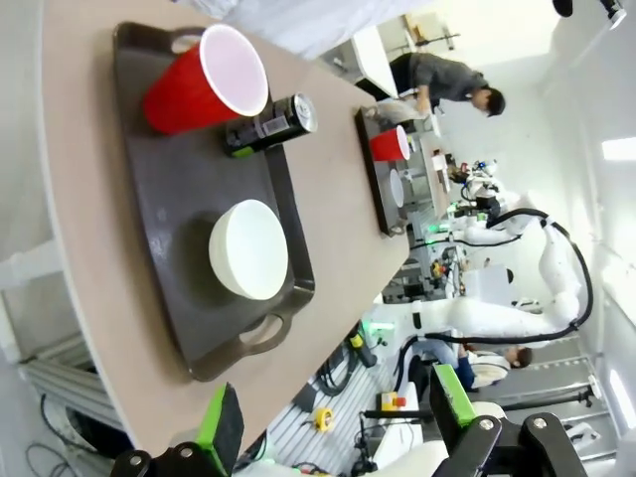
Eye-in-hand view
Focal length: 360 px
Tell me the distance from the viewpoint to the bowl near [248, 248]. 38.5 centimeters
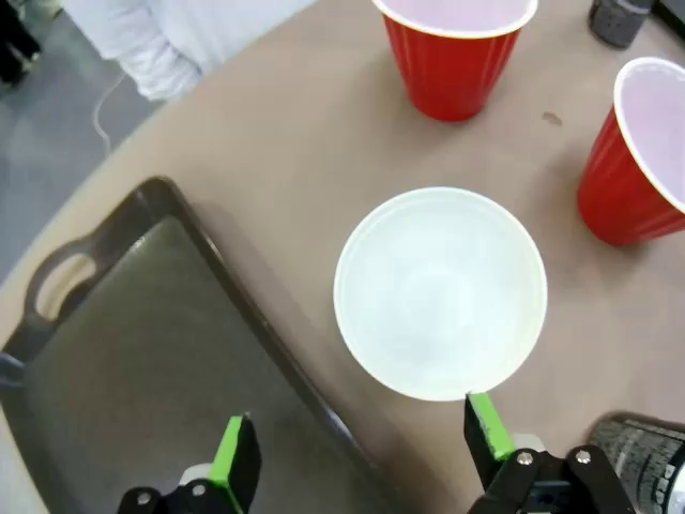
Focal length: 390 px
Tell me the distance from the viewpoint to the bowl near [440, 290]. 21.9 centimeters
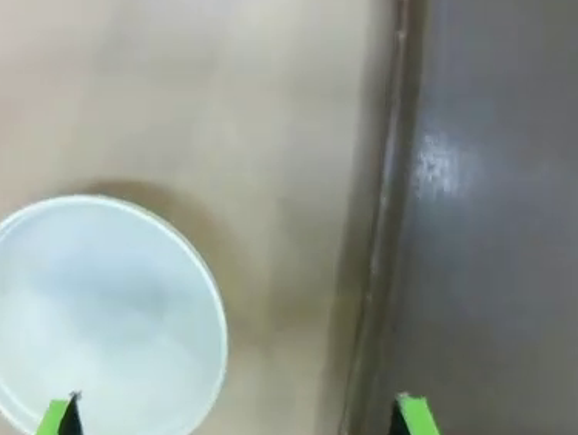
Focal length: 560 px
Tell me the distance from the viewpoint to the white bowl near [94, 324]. 25.2 centimeters
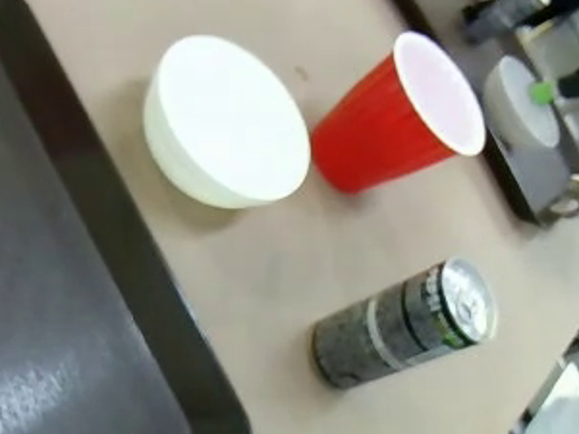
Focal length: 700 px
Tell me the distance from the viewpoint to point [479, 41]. 89.7 centimeters
